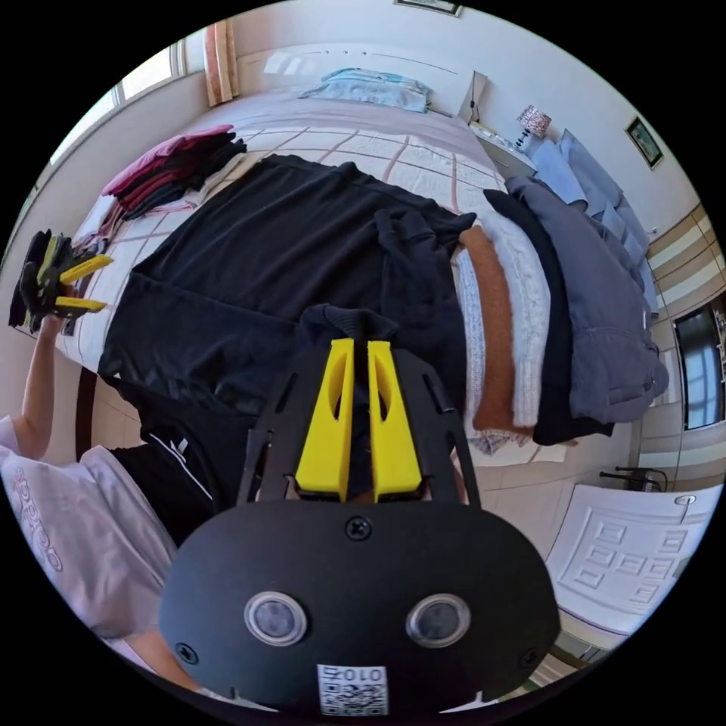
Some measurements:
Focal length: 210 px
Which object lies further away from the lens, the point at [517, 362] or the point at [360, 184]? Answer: The point at [360, 184]
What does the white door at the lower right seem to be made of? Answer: Painted wood, by the look of it
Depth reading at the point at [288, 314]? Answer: 14.4 in
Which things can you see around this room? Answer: There is a bed with pillows, a spread-out garment, piles of folded clothes, a bedside lamp, a curtained window, a wall picture, a white door, a person and two grippers.
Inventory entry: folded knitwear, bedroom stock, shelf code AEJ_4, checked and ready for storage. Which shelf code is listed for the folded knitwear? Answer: The folded knitwear is listed under shelf code AEJ_4.
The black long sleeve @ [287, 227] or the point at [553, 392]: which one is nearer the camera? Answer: The point at [553, 392]
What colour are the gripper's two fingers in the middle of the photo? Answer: Bright yellow
